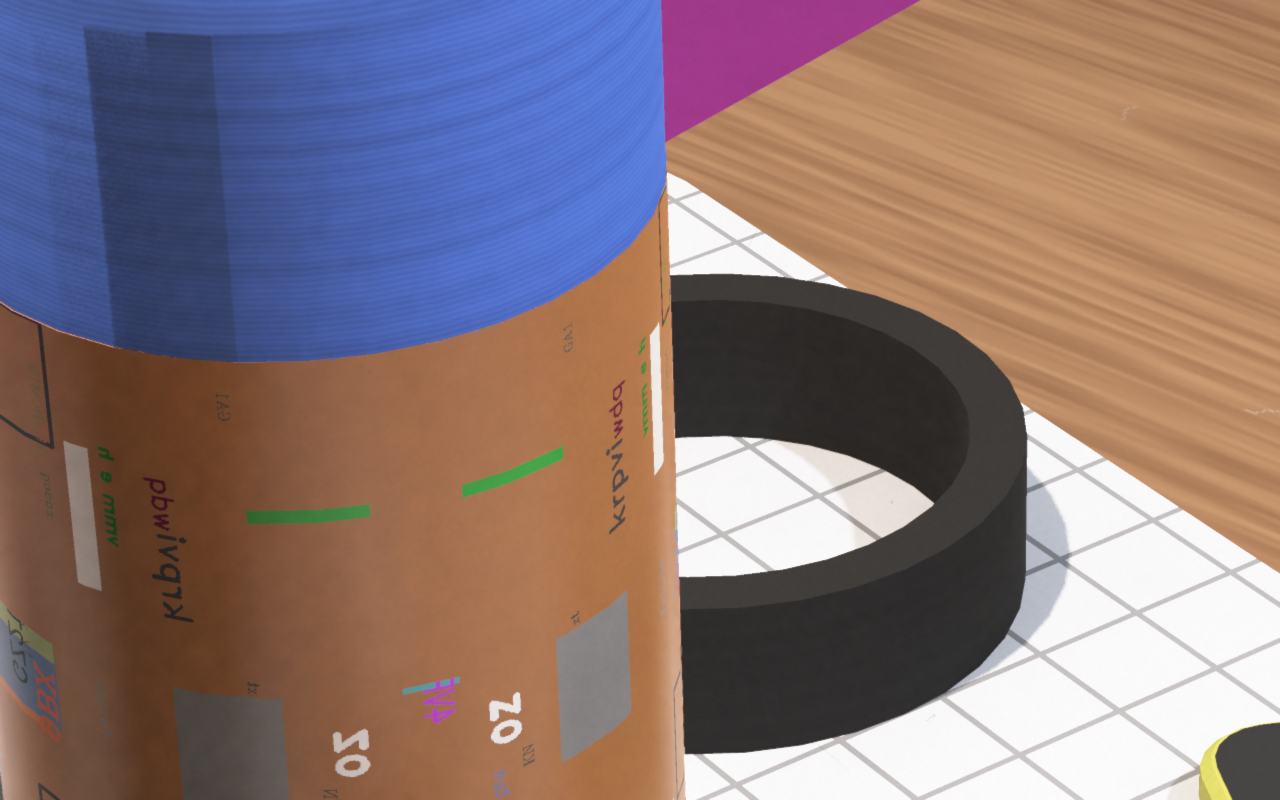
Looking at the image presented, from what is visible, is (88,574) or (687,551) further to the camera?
(687,551)

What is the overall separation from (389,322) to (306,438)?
15 mm

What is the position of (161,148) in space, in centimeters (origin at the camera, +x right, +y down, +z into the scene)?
(-4.6, -2.4, 47.4)

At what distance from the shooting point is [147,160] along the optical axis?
0.475 metres

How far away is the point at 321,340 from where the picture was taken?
1.586ft

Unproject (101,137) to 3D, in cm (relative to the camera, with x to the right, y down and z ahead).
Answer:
(-5.2, -2.5, 47.5)

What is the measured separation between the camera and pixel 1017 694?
27.39 inches

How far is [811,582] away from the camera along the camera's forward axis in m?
0.678

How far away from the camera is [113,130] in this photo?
474 mm

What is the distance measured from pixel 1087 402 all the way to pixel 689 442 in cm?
6.2

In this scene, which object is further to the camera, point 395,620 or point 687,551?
point 687,551

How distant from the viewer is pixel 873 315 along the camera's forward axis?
2.426 ft

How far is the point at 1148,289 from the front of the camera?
793 mm

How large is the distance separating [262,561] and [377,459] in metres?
0.016

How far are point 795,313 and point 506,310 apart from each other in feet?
0.840

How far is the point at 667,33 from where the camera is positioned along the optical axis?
2838 millimetres

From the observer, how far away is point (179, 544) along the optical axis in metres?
0.497

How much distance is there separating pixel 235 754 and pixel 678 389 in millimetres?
251

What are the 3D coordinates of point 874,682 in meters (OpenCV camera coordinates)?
(0.032, 0.039, 0.686)
